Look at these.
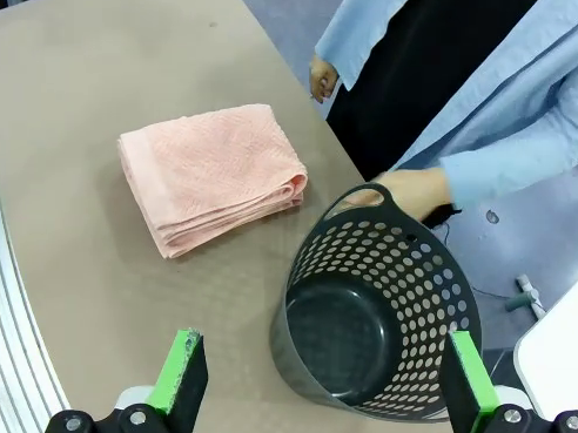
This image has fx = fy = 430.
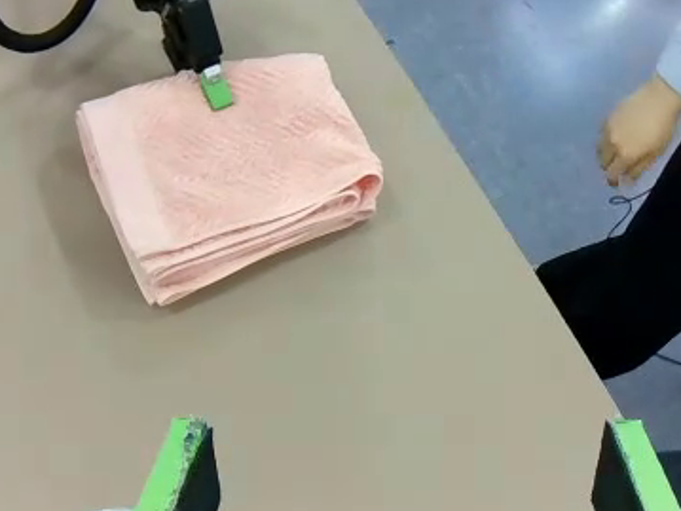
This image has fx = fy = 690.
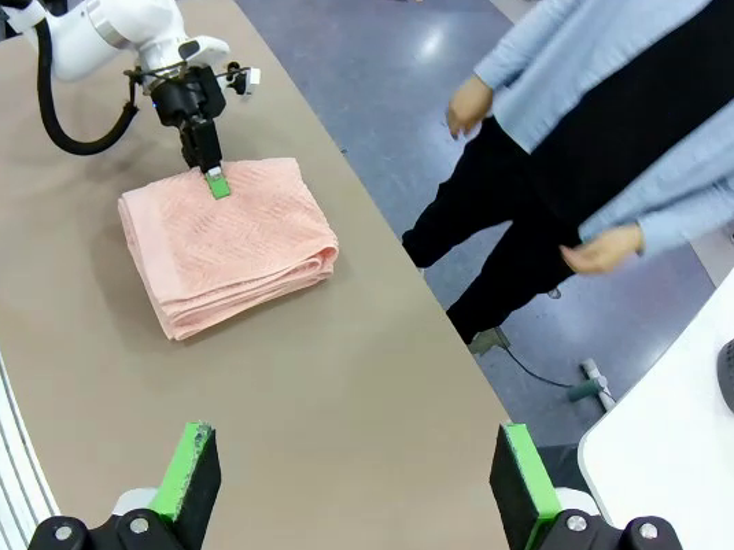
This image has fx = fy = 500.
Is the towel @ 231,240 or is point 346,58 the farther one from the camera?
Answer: point 346,58
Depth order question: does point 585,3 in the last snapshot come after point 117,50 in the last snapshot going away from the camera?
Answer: yep
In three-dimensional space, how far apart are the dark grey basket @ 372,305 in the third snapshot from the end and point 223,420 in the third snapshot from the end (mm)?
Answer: 281mm
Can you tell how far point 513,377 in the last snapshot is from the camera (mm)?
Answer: 1805mm
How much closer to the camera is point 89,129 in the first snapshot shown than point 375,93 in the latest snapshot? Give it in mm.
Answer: 1621mm
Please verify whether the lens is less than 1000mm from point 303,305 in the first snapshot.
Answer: yep
